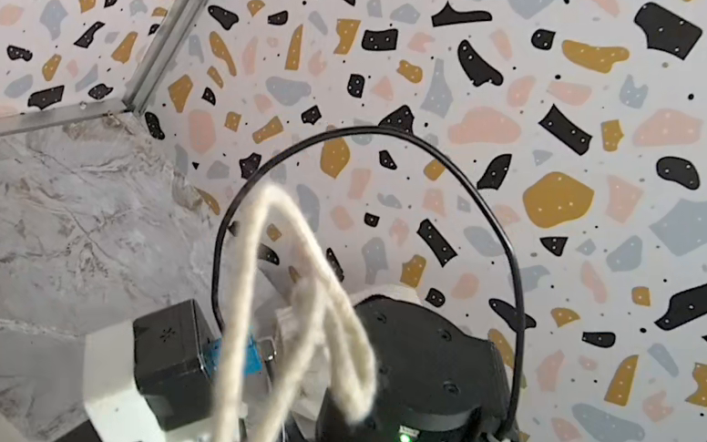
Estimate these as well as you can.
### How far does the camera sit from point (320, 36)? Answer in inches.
29.6 inches

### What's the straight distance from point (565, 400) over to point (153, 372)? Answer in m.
0.653 meters

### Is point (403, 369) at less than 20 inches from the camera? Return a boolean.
true

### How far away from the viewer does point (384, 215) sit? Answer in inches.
31.1 inches

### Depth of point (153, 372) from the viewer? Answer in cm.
20.4 centimeters

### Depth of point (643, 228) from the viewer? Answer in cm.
70.0 centimeters

